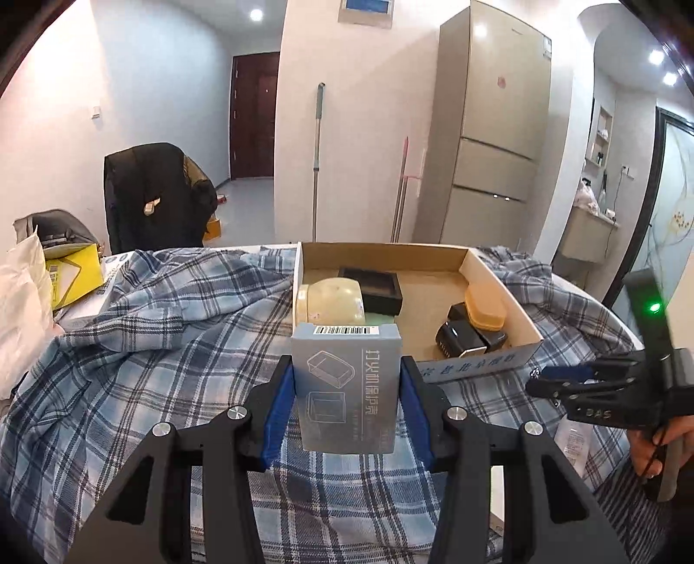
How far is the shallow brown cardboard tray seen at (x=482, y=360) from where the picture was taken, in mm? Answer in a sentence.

Relative to the camera, the shallow brown cardboard tray seen at (x=482, y=360) sits at a depth of 206 millimeters.

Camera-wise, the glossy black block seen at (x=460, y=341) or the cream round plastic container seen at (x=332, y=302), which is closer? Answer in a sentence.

The glossy black block seen at (x=460, y=341) and the cream round plastic container seen at (x=332, y=302) differ in depth, and the closer of them is the cream round plastic container.

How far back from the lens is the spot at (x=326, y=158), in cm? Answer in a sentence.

The range from the camera to the spot at (x=326, y=158) is 146.7 centimeters.

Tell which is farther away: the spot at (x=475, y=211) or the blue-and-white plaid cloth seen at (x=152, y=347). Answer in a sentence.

Between the spot at (x=475, y=211) and the blue-and-white plaid cloth seen at (x=152, y=347), the greater distance from the camera belongs to the spot at (x=475, y=211).

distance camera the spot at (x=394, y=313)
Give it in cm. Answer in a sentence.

In camera coordinates, the spot at (x=394, y=313) has a depth of 26.7 centimeters.

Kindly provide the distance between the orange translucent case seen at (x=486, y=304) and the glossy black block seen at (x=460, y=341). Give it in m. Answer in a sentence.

The segment joining the orange translucent case seen at (x=486, y=304) and the glossy black block seen at (x=460, y=341) has a length of 0.066 meters.

